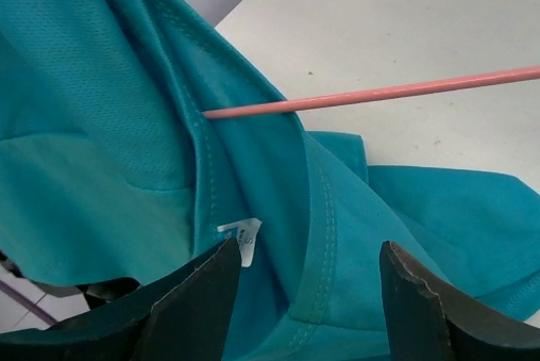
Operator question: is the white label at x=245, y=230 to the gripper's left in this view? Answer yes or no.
yes
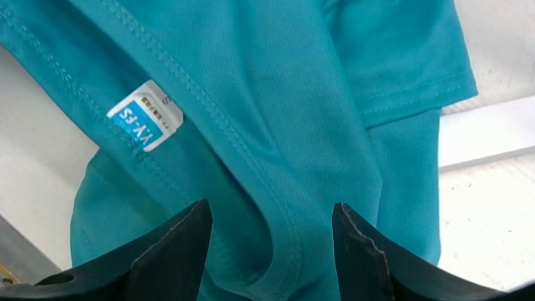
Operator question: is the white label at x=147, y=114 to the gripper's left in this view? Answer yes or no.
yes
